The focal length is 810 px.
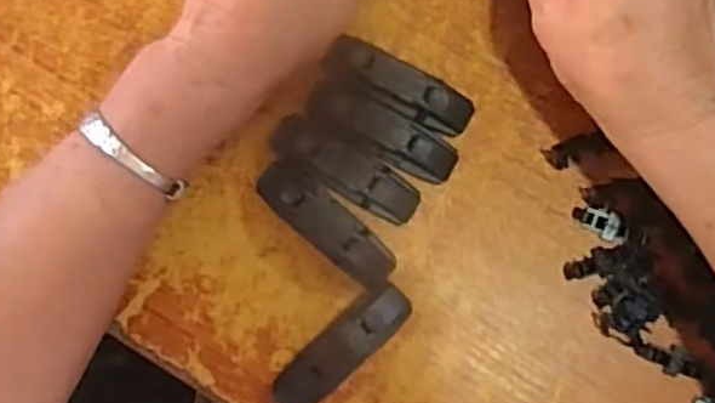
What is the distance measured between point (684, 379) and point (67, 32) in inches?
13.10

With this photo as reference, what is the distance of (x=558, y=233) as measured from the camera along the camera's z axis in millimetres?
380

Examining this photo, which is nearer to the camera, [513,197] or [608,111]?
[608,111]

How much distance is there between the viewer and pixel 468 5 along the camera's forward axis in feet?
1.272

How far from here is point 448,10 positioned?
38.8 cm

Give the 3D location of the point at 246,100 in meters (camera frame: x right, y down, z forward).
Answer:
(-0.047, -0.042, 0.336)

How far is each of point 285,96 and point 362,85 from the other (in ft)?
0.134

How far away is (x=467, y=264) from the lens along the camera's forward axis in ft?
1.246

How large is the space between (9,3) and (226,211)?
0.150 meters

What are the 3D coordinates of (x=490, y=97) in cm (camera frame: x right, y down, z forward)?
(6.3, -4.9, 38.3)

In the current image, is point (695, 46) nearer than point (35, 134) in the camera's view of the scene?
Yes

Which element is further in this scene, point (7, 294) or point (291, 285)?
point (291, 285)

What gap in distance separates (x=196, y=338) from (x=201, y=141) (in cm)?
10.0

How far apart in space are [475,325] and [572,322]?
4.4 centimetres

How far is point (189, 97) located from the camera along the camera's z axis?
0.325 m

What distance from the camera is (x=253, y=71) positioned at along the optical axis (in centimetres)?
33.1

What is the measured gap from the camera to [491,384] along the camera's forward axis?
37.7cm

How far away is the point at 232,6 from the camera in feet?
1.081

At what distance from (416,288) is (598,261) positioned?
0.277ft

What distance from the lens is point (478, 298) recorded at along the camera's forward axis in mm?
379

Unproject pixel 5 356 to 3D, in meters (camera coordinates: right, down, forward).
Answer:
(-0.131, 0.057, 0.297)
